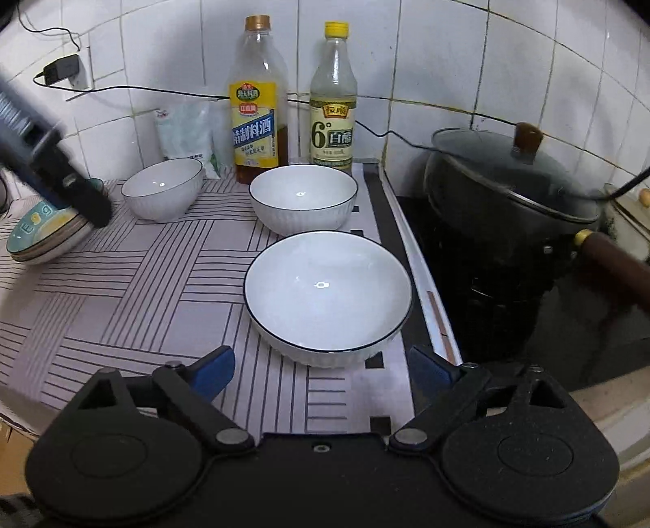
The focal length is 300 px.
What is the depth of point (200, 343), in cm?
23.0
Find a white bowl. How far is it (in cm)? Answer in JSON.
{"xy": [326, 297], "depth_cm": 24.6}
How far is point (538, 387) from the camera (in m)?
0.070
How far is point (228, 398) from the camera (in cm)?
19.8
